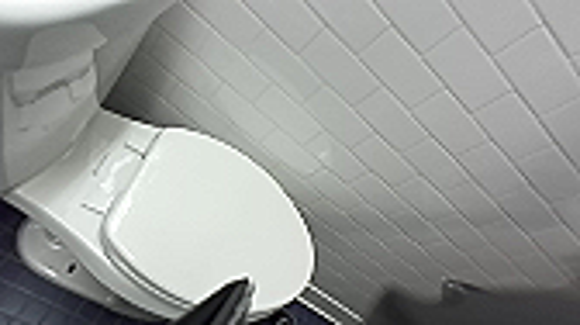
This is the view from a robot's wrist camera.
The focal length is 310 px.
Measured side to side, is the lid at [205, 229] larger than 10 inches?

Yes.

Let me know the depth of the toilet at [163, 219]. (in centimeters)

The depth is 54 centimeters.

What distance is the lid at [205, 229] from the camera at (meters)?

I'd say 0.58 meters.

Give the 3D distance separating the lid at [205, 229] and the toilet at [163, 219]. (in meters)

They're about 0.08 meters apart.

